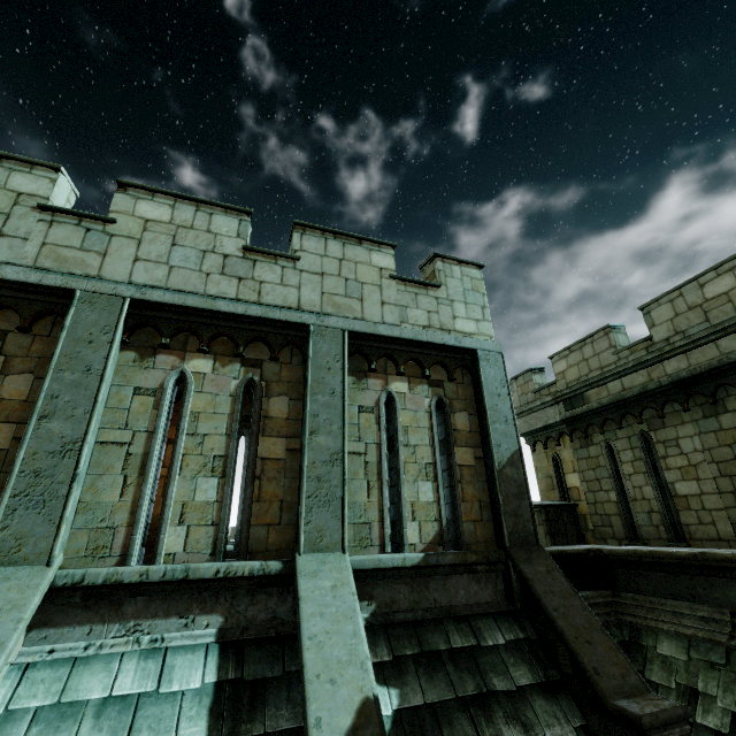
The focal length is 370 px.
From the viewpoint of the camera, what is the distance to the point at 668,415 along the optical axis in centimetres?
852

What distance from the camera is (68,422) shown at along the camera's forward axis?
14.5 feet

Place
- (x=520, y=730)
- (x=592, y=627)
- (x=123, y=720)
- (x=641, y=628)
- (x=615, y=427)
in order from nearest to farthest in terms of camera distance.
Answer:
(x=123, y=720)
(x=520, y=730)
(x=592, y=627)
(x=641, y=628)
(x=615, y=427)

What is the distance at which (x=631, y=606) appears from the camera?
561cm

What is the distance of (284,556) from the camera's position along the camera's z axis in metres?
4.83

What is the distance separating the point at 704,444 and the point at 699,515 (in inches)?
58.9

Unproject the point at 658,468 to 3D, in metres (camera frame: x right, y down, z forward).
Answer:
(6.82, 2.36, 8.64)

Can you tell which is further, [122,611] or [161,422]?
[161,422]

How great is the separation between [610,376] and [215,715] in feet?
34.1

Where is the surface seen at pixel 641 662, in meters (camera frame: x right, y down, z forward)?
(3.70, 4.00, 4.99)

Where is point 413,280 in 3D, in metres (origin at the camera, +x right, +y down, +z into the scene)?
(0.88, -1.71, 7.16)

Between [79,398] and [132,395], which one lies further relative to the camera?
[132,395]

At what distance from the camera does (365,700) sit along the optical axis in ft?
11.3

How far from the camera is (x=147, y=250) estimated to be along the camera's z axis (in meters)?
5.63

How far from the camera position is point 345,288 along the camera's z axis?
6586mm

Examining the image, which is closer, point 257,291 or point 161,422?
point 161,422

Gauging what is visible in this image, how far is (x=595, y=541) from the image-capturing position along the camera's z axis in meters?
9.91

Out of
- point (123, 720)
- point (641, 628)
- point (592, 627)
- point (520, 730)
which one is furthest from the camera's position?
point (641, 628)

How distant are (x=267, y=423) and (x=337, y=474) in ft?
4.17

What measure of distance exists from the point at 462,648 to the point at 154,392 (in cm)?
527

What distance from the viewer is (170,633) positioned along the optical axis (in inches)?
163

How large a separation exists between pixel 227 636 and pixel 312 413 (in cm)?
282

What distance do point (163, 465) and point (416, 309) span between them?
238 inches
